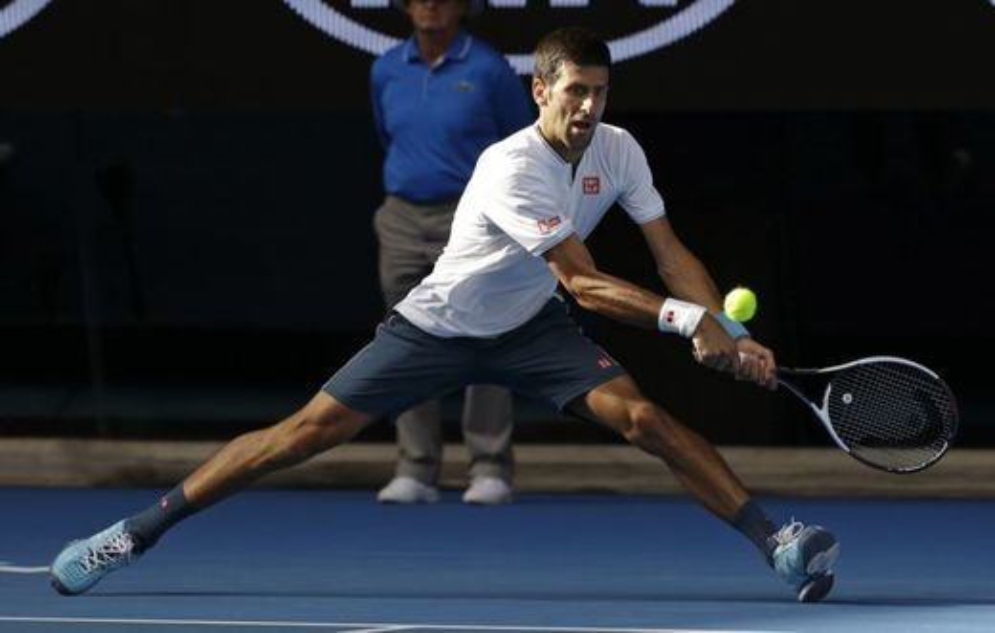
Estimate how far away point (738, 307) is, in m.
18.91
